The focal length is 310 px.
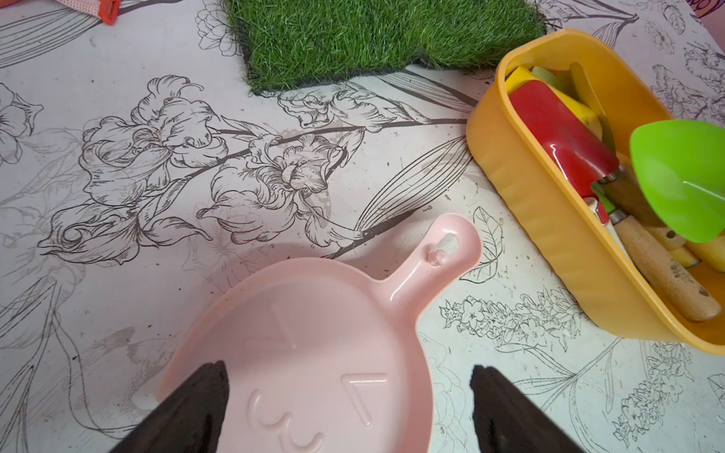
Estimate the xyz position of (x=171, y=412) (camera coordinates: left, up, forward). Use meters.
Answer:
(0.046, -0.041, 0.073)

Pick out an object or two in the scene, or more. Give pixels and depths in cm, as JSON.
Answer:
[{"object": "pink dustpan", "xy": [306, 343], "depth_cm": 19.2}]

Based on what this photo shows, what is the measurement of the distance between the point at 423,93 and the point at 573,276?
0.19m

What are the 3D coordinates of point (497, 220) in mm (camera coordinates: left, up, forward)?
(-117, 6, 271)

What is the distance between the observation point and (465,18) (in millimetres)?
305

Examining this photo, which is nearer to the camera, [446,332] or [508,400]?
[508,400]

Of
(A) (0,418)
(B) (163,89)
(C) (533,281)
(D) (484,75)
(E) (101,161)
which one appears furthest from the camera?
(D) (484,75)

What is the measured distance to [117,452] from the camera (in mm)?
63

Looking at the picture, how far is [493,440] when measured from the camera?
0.09m

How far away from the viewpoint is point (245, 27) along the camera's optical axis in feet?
0.77

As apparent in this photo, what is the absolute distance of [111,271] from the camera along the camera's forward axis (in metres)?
0.18

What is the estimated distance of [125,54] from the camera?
0.22 meters

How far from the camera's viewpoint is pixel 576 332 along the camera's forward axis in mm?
259

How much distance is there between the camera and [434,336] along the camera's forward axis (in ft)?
0.74

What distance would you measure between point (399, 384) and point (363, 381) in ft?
0.09

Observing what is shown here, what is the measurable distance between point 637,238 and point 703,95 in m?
0.36

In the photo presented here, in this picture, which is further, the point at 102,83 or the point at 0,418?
the point at 102,83

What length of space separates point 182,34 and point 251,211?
15.7cm
